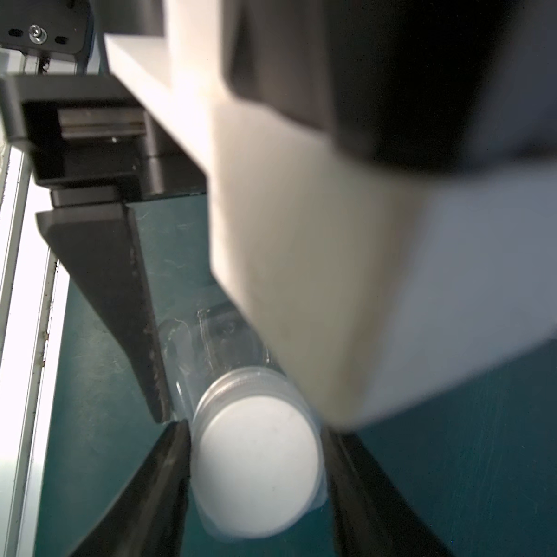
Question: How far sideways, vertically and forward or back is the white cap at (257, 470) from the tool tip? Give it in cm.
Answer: Right 0.1 centimeters, down 0.1 centimeters, back 0.9 centimeters.

